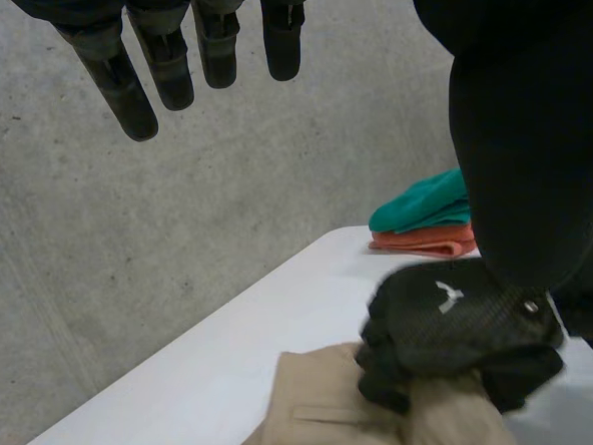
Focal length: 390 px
| deeper of the spot at 342,151 and the spot at 98,171 | spot at 342,151 |
| which nearer the spot at 215,265 or the spot at 373,292 | spot at 373,292 |
| the spot at 98,171 distance from the spot at 342,151 (meters) | 0.654 |
| measured depth of the spot at 384,273 (meters) | 0.662 |
| the spot at 355,36 camera distance (meters) | 1.178 |
| range the spot at 215,265 to the spot at 373,292 (meters) | 0.330 |
